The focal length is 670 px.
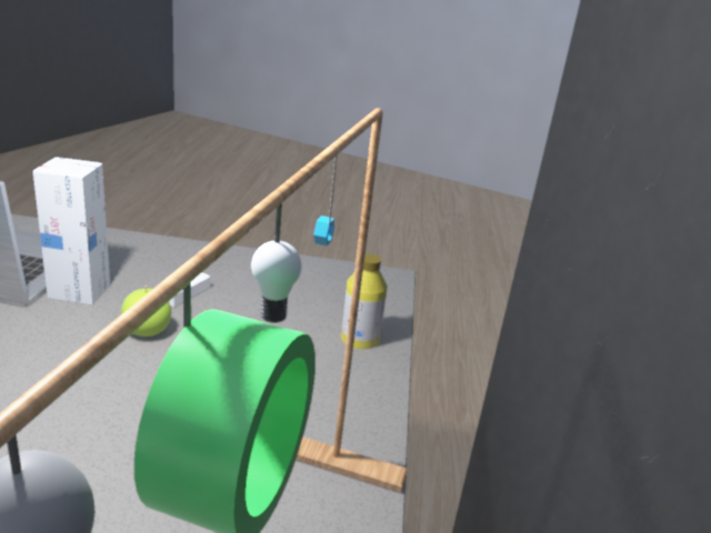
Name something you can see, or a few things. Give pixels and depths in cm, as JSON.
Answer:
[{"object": "box", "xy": [72, 229], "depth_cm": 95.6}, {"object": "bottle", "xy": [367, 304], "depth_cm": 95.3}, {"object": "nut", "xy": [323, 231], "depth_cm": 51.2}]

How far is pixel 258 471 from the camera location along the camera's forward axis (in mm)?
347

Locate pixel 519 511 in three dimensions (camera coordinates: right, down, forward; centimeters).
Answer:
(22.7, 34.1, 95.3)

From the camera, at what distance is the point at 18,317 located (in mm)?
960

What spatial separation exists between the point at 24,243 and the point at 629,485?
1006mm

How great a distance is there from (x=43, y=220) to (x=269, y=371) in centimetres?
79.8

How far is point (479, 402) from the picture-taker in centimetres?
240.0

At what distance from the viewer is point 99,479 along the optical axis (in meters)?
0.705

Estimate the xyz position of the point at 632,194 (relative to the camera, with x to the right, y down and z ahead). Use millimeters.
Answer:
(274, -71, 686)

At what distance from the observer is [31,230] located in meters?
1.218

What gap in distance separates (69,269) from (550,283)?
0.703 metres

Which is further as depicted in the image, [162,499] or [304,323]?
[304,323]

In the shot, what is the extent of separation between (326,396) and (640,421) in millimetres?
404

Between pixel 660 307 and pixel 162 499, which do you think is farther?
pixel 660 307

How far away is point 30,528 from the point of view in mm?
198

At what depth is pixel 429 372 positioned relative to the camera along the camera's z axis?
2529mm

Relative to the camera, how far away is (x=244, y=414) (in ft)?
0.900
